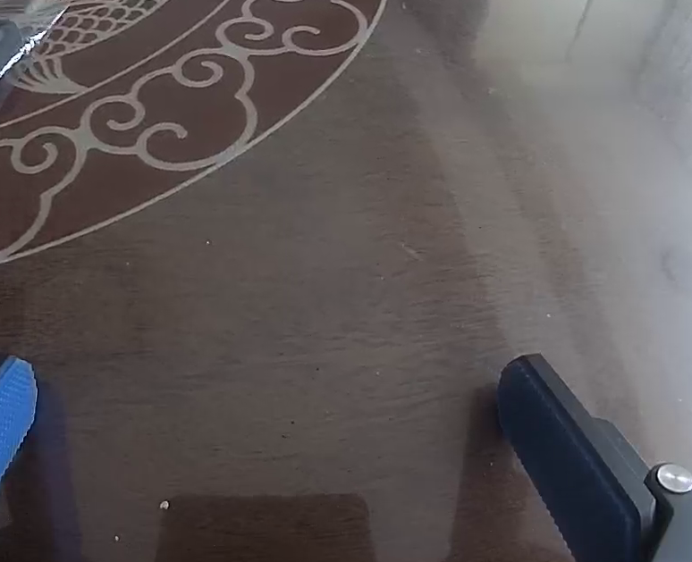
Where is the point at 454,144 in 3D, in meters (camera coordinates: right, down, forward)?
(0.032, -0.039, 0.155)

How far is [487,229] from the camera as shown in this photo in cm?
14.2

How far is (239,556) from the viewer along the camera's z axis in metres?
0.099

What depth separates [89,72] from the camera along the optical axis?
15.3 cm

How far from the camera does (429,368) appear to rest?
0.404 feet

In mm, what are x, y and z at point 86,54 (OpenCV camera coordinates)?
(-85, -74, 156)

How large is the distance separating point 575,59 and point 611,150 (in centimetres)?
4.5

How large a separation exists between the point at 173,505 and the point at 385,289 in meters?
0.068

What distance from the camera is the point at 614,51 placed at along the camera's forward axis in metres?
0.192

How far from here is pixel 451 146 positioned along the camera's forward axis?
15.5 cm

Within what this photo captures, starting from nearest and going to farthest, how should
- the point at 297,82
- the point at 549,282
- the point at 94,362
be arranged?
the point at 94,362 → the point at 549,282 → the point at 297,82

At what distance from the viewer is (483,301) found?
0.434 feet

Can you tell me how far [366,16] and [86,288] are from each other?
133mm

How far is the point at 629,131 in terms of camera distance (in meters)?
0.170

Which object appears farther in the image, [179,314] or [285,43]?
[285,43]

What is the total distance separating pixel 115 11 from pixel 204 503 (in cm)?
16.6

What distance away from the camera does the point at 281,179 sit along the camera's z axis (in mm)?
141

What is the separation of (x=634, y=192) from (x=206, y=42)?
0.147m

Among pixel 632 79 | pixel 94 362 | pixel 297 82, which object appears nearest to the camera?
pixel 94 362

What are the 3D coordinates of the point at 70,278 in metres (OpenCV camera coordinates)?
(-0.066, 0.001, 0.121)

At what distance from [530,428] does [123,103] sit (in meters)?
0.139

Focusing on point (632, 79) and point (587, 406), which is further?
point (632, 79)

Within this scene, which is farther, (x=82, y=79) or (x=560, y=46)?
(x=560, y=46)
